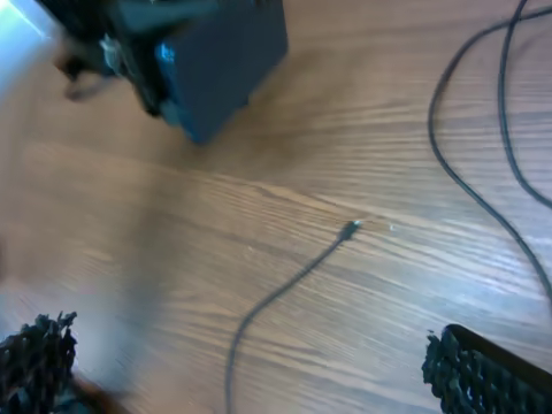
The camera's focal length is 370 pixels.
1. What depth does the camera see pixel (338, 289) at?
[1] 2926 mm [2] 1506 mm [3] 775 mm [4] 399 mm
4
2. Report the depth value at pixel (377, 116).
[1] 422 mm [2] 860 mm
1
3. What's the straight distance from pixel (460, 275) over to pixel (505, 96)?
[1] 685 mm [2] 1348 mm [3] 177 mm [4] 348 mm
3
